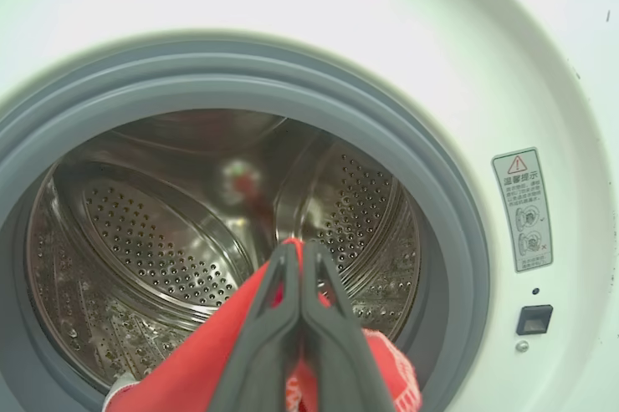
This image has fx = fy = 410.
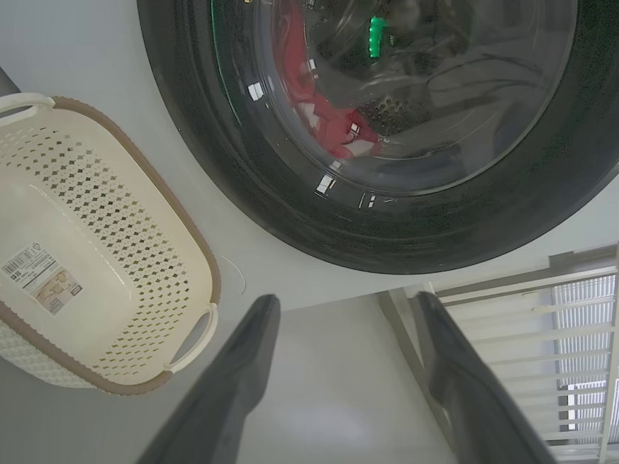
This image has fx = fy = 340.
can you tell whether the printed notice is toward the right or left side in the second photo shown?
left
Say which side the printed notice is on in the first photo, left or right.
right
